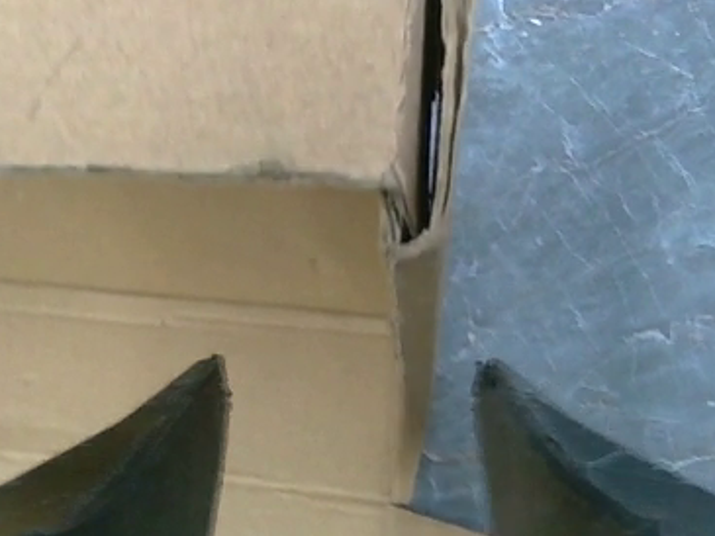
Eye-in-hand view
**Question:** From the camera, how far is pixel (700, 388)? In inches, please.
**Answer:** 9 inches.

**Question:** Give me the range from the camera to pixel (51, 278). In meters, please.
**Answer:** 0.26 meters.

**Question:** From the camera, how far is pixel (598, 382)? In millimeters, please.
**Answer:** 243 millimeters.

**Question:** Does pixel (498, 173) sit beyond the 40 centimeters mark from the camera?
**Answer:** Nope.

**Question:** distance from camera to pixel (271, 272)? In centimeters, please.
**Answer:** 23 centimeters.

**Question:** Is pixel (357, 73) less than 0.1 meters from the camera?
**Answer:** Yep.

